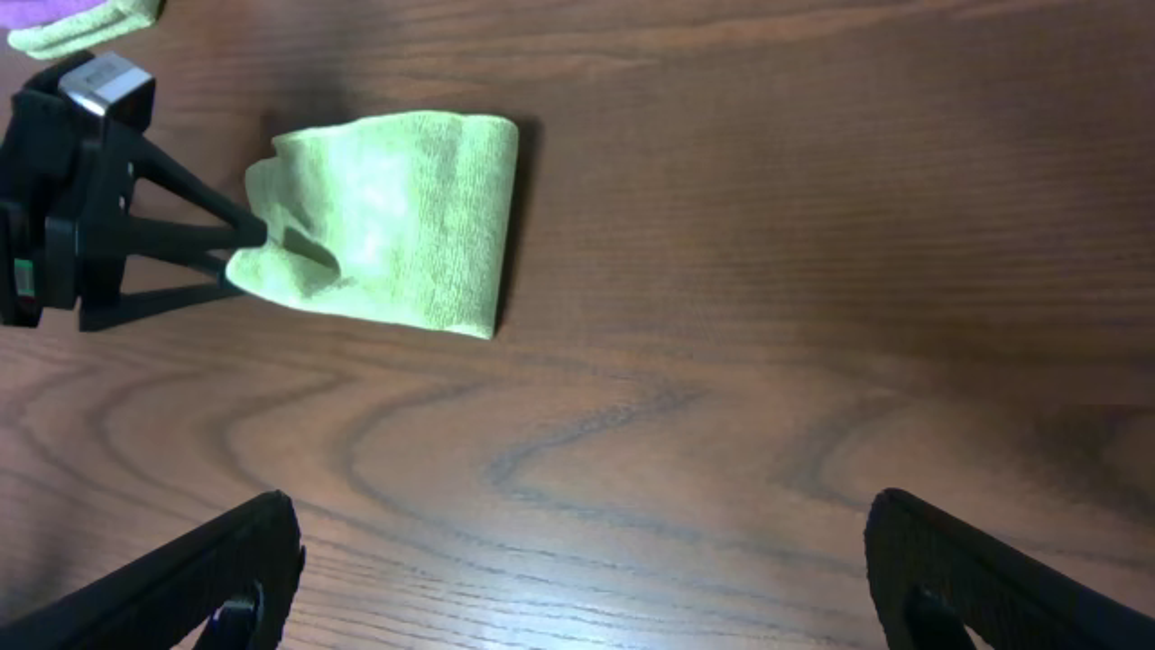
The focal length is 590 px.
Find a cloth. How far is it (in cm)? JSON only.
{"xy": [383, 190], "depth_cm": 30.2}
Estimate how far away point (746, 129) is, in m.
0.29
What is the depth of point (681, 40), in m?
0.31
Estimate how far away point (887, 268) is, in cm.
25.2
